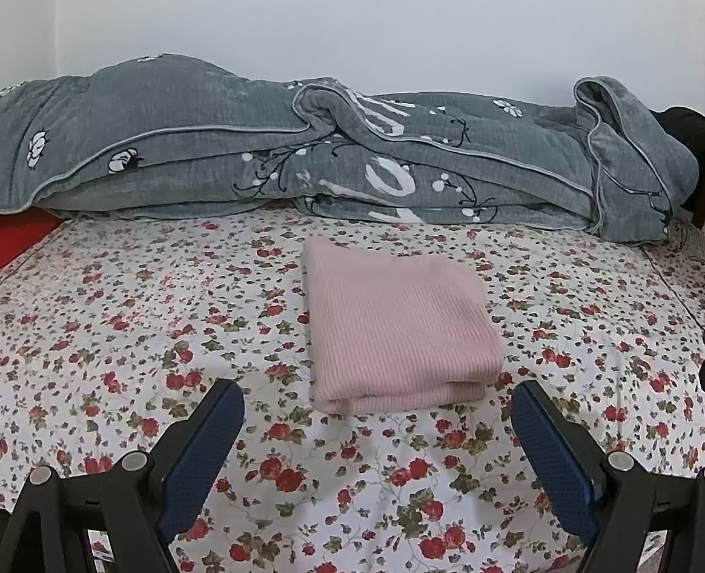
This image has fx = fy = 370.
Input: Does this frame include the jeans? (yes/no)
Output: No
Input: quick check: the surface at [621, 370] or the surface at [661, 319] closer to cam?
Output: The surface at [621, 370]
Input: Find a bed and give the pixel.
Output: [79, 322]
